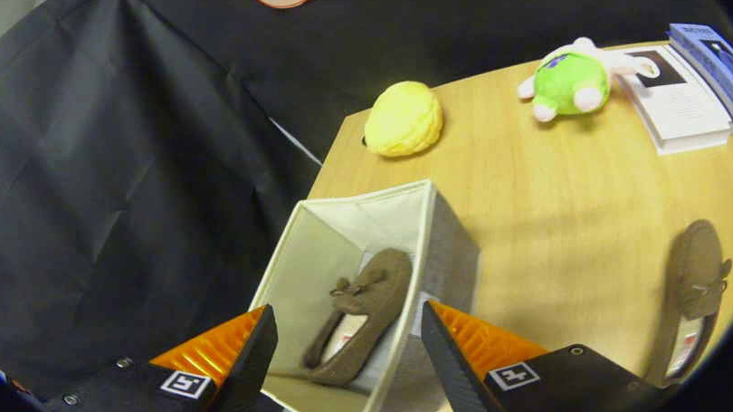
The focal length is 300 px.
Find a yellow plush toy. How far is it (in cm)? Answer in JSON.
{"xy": [403, 126], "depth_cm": 50.3}
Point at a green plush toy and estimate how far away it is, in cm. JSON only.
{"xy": [567, 85], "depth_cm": 30.4}
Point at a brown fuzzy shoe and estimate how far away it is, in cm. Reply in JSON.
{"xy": [370, 298], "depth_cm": 34.8}
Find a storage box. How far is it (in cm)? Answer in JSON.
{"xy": [342, 227], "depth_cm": 38.9}
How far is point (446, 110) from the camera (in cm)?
60.3
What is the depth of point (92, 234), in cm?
66.4
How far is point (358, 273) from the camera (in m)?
0.427
